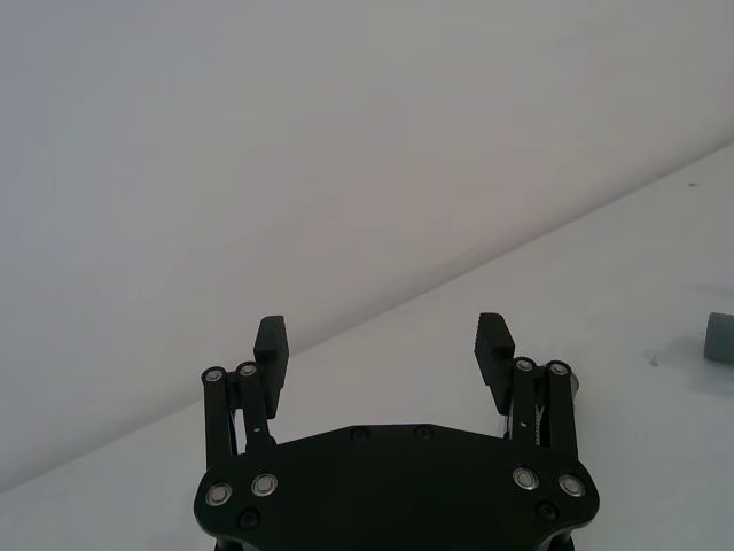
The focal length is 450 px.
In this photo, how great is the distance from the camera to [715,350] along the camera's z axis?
0.267 metres

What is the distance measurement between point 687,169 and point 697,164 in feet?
0.065

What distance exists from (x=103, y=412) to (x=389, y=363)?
0.199 meters

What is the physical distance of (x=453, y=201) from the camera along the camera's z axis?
39.2cm

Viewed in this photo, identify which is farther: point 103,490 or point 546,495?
point 103,490

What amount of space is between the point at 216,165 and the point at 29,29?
110mm

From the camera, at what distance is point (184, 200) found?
28.3 centimetres

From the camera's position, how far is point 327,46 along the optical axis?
0.295 meters

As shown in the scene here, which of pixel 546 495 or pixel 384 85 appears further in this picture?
pixel 384 85

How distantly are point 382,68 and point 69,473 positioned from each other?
32.1 centimetres

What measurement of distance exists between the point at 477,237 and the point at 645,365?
0.616ft

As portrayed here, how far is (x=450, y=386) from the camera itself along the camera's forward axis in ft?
0.888

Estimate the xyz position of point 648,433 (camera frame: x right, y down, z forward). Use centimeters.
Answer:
(14.6, 8.0, 23.0)

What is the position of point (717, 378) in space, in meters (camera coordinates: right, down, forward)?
(0.202, 0.058, 0.257)

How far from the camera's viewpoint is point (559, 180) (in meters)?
0.450

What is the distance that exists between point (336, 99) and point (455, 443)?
262mm

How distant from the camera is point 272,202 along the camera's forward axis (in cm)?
31.2

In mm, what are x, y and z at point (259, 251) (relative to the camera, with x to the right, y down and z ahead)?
(-75, -18, 320)

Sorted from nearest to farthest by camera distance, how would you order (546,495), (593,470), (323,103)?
(546,495) < (593,470) < (323,103)

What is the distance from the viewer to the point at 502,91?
1.233 feet

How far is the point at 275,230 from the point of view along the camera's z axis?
1.051 feet

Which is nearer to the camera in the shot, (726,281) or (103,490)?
(103,490)

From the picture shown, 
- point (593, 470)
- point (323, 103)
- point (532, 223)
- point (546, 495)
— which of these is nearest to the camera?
point (546, 495)
